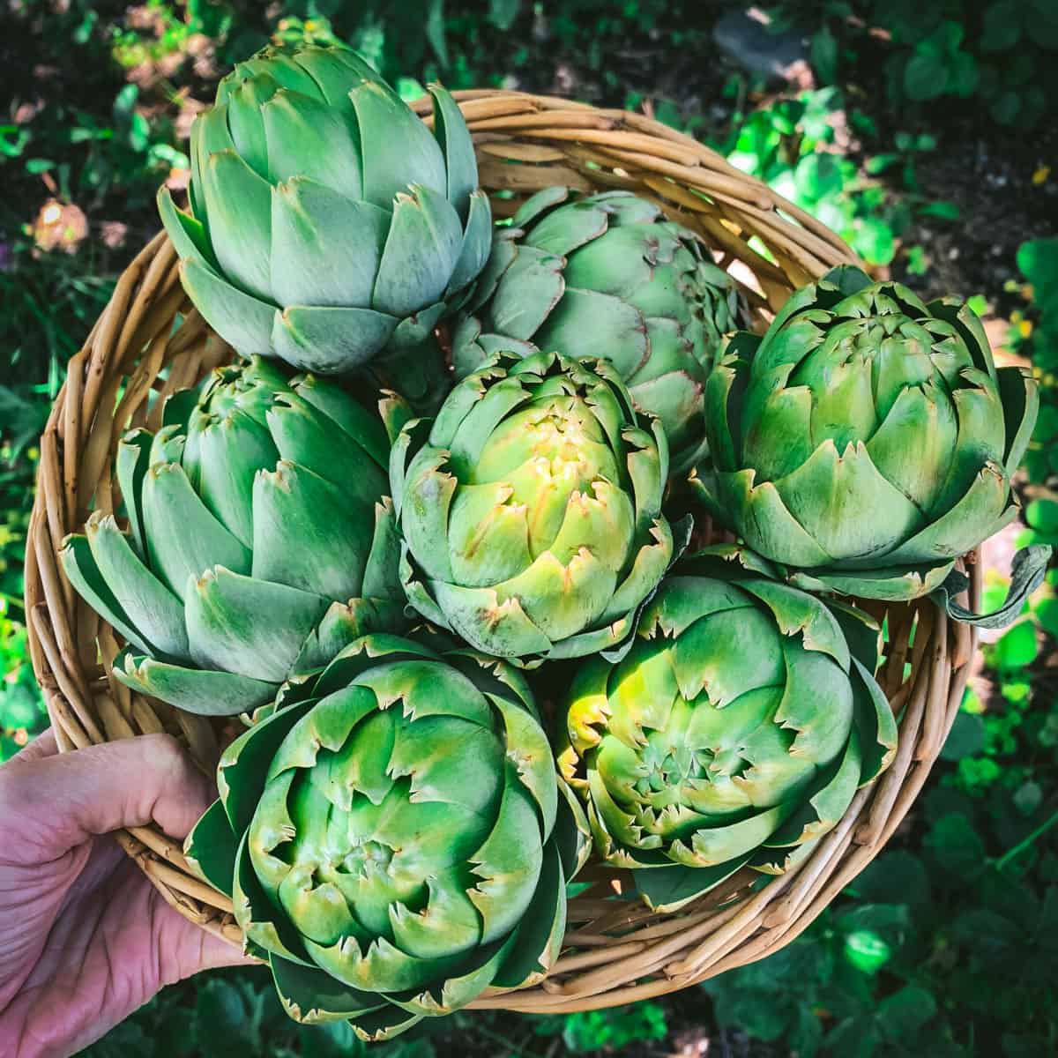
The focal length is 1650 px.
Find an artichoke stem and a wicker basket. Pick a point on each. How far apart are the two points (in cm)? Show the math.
Artichoke stem: pixel (416, 374), depth ≈ 52.7 cm
Wicker basket: pixel (189, 350), depth ≈ 58.6 cm
Difference across the image ≈ 8.6 cm
Depth difference = 58.6 − 52.7 = 5.9 cm
Straight-line distance = √(difference across the image² + depth difference²) = √(8.6² + 5.9²) = 10.4 cm
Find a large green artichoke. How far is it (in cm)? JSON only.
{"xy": [392, 835], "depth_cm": 43.4}
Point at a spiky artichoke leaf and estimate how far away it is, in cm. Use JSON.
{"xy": [191, 684], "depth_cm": 48.5}
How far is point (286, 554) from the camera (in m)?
0.475
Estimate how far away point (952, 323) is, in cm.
48.3
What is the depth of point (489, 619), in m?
0.444
